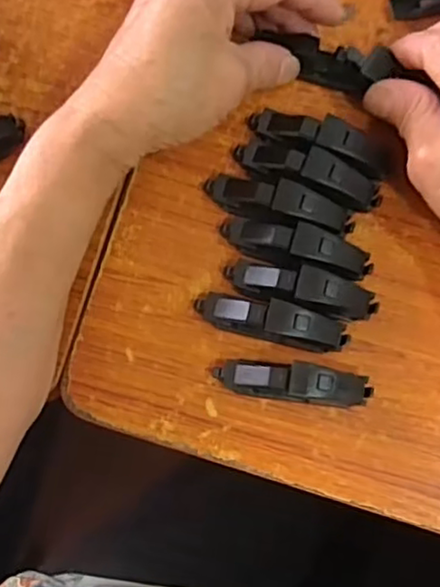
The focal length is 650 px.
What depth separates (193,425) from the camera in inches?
13.46

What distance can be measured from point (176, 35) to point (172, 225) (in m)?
0.095

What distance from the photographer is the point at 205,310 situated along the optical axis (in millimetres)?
351

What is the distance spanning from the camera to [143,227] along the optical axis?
1.208 ft

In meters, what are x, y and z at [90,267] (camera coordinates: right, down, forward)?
(-0.073, -0.012, 0.360)

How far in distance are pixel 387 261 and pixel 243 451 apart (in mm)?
132

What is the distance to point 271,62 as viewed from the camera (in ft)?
1.209

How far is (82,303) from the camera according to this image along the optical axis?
1.171ft

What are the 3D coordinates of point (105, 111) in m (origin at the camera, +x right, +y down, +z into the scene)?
(-0.055, -0.082, 0.316)

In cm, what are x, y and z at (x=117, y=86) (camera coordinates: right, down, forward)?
(-4.9, -9.4, 31.9)

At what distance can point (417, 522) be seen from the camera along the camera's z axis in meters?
0.338

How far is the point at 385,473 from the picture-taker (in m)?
0.342

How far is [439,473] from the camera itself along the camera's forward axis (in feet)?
1.132

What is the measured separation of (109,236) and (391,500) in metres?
0.210

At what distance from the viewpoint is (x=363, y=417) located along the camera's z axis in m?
0.349
